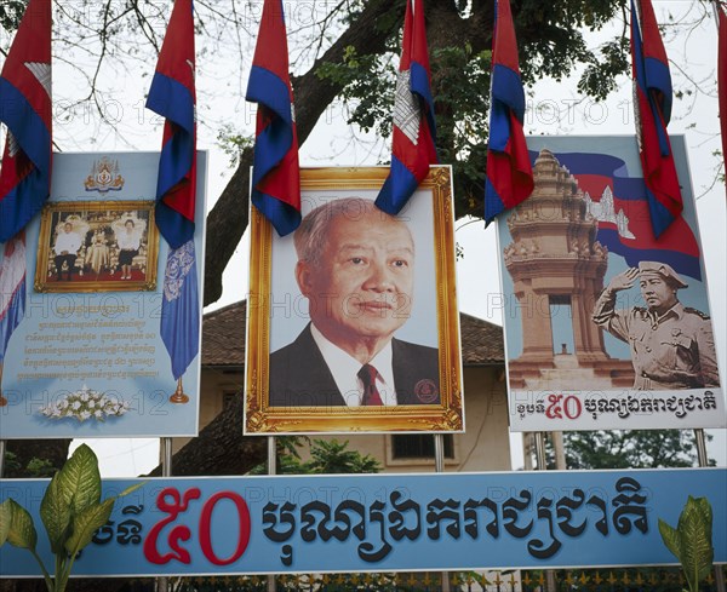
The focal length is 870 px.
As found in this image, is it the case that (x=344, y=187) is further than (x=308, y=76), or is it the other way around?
(x=308, y=76)

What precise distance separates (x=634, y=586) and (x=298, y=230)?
390 cm

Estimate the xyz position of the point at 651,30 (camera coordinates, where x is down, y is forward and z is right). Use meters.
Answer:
(-2.34, 7.65, 2.54)

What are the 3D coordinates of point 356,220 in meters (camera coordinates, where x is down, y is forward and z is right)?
(-0.62, 7.19, -0.06)

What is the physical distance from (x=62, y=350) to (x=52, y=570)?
1.66 meters

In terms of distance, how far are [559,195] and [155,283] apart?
135 inches

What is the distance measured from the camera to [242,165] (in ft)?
32.7

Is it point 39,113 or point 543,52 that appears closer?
point 39,113

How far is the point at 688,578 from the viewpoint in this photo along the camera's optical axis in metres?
5.91

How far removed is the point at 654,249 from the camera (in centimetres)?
725

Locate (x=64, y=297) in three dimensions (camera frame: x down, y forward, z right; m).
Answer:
(0.01, 6.93, -2.39)

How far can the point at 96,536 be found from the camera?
20.4 ft

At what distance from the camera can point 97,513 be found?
5688mm

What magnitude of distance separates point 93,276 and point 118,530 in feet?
6.69

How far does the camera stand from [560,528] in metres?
6.30

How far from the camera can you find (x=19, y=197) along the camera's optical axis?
710 centimetres

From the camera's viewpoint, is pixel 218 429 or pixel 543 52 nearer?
pixel 218 429

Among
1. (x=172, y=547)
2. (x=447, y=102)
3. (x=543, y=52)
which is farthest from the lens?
(x=543, y=52)

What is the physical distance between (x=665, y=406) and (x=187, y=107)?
4.56m

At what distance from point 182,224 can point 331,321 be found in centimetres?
146

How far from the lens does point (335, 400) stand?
6.66 meters

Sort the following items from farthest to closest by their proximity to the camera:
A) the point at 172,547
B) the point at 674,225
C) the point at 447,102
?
the point at 447,102, the point at 674,225, the point at 172,547

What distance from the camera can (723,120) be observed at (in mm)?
7504
